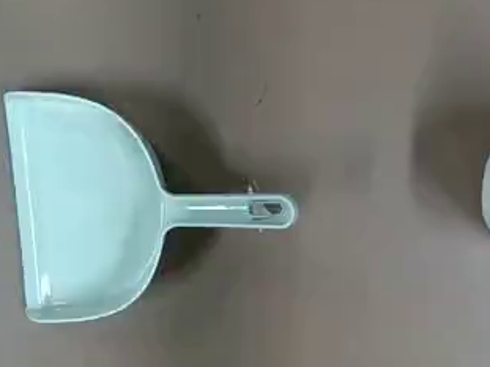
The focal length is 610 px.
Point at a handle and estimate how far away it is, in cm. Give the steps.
Position in the image: (237, 211)
Endpoints: (167, 211), (296, 211)
Size in pixels = 296 - 167 = 129 px
True size ≈ 12.2 cm
Distance from the camera = focal length · true size / size in pixels = 610 · 12.2 / 129 = 57.7 cm
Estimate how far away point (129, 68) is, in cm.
60.5
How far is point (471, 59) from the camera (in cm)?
60.3
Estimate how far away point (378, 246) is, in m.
0.633
